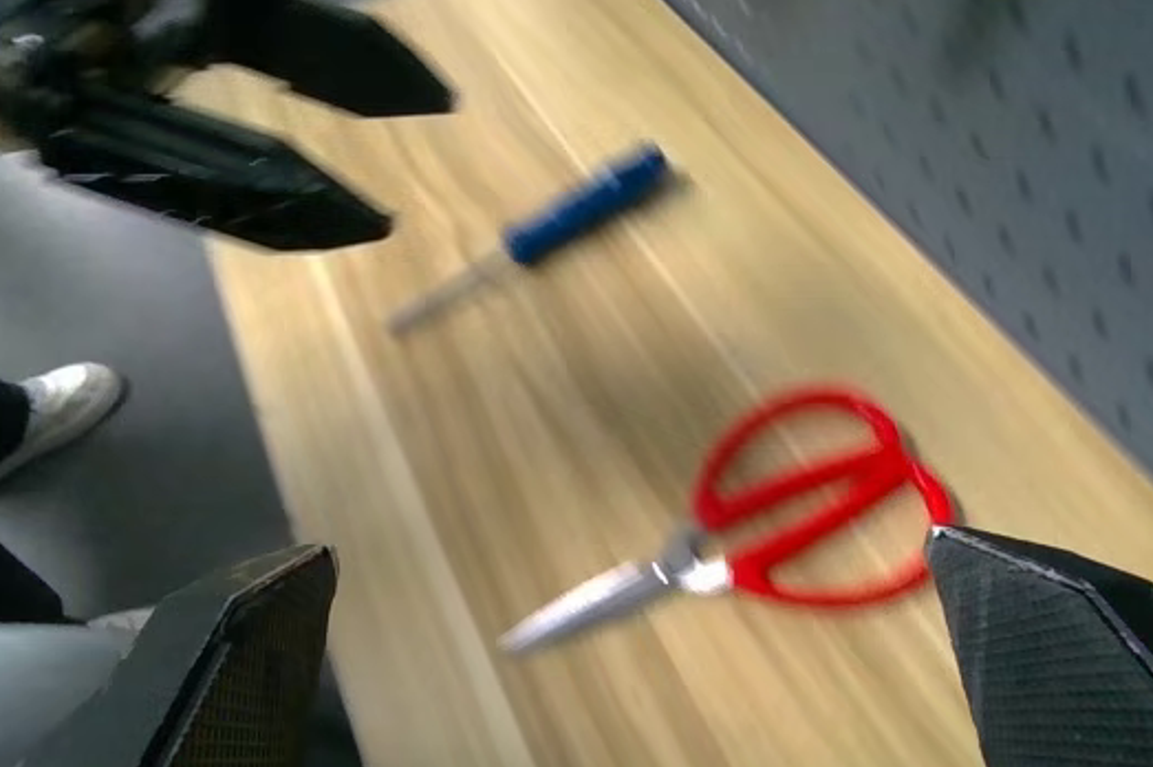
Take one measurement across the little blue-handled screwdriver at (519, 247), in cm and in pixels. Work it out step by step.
Actual size ≈ 15.3 cm
Edges: (389, 325), (665, 160)
Size in the image = √((665 − 389)² + (325 − 160)²) = 322 px
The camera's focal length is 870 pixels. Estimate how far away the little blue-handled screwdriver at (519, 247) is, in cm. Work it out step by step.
Distance from the camera = focal length × actual size / size in the image = 870 × 15.3 / 322 = 41.3 cm
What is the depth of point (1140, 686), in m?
0.067
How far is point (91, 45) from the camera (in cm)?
21.4
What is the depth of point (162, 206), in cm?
21.5
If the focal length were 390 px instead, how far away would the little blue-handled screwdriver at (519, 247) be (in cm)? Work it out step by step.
Distance from the camera = focal length × actual size / size in the image = 390 × 15.3 / 322 = 18.5 cm
